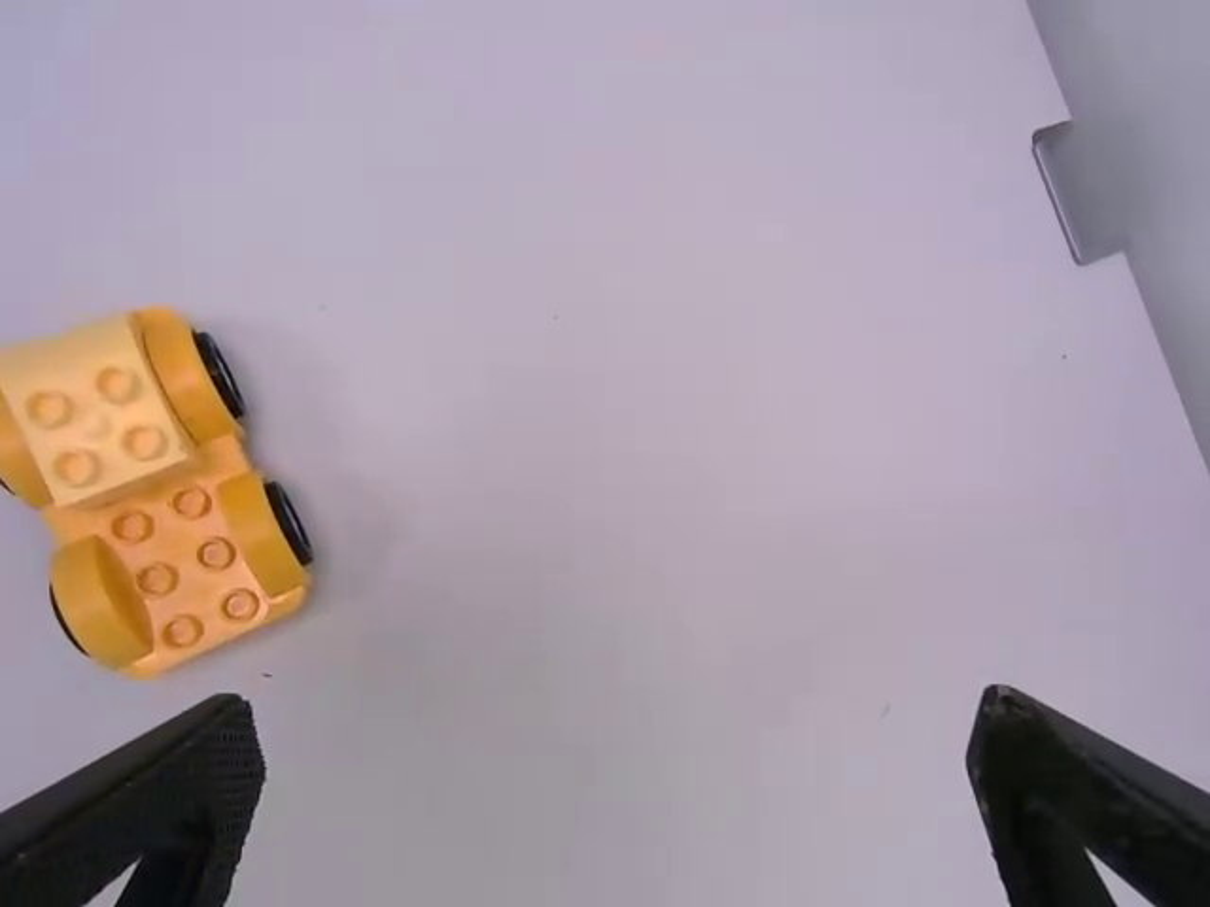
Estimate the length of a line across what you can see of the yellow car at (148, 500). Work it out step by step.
Real size ~ 9.1 cm
Edges: (73, 331), (213, 647)
Size in pixels = sqrt((213 - 73)**2 + (647 - 331)**2) = 346 px
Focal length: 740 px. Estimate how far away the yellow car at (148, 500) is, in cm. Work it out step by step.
Depth = focal length * real size / size in pixels = 740 * 9.1 / 346 = 19.5 cm
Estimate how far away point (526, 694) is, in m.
0.246
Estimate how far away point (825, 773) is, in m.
0.274
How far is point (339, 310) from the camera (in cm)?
24.1
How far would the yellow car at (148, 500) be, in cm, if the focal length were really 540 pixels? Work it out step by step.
Depth = focal length * real size / size in pixels = 540 * 9.1 / 346 = 14.2 cm
